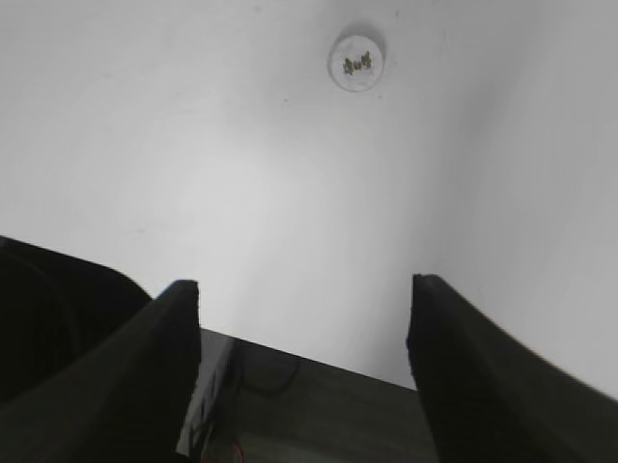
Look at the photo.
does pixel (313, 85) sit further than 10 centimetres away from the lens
Yes
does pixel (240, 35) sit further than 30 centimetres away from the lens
No
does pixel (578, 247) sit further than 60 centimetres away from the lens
No
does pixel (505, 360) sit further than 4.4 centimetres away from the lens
Yes
